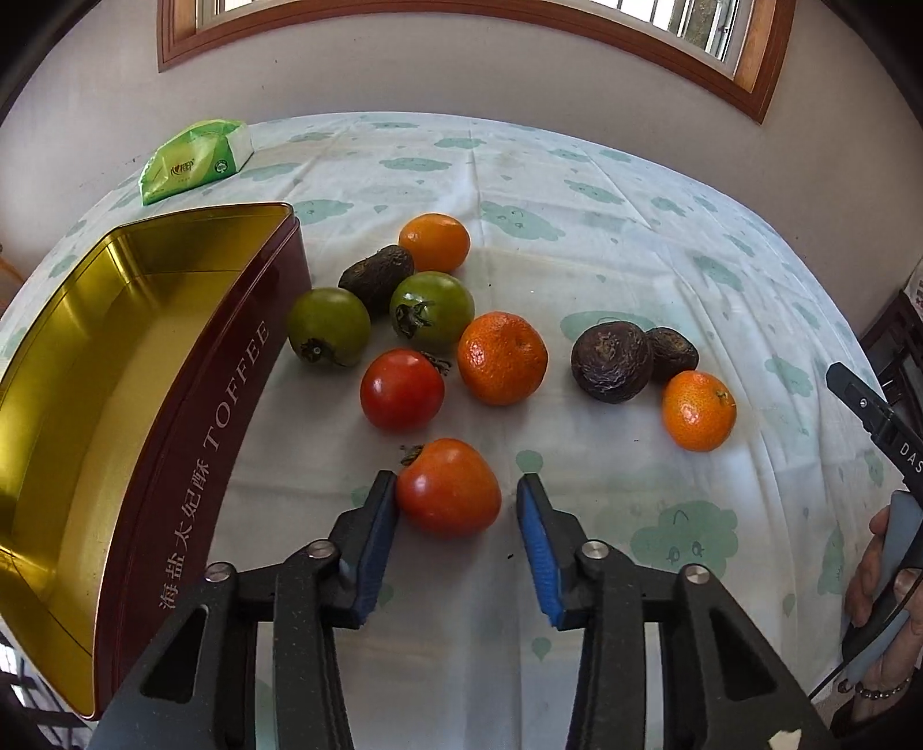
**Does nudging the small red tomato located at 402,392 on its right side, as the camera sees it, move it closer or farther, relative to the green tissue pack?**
closer

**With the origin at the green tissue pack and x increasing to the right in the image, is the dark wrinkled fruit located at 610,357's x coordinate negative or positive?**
positive

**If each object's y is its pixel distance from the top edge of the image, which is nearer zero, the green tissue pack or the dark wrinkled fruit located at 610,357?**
the green tissue pack

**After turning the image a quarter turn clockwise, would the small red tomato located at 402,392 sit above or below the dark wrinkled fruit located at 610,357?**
above

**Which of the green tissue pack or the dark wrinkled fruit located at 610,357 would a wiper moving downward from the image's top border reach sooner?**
the green tissue pack

